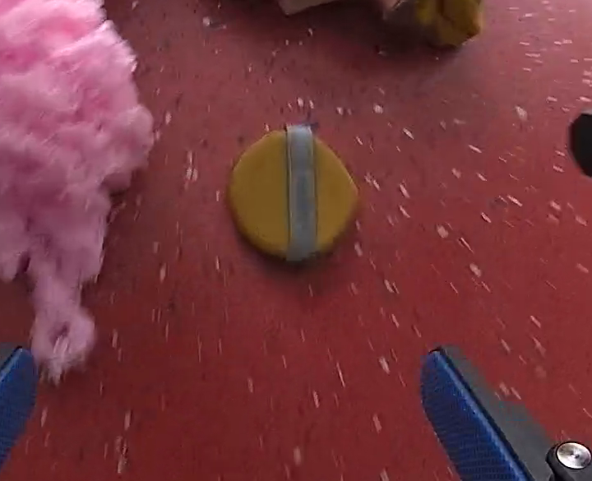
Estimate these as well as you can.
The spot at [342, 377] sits 7.9 inches from the camera.
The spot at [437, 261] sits 8.5 inches from the camera.
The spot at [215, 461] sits 7.2 inches from the camera.
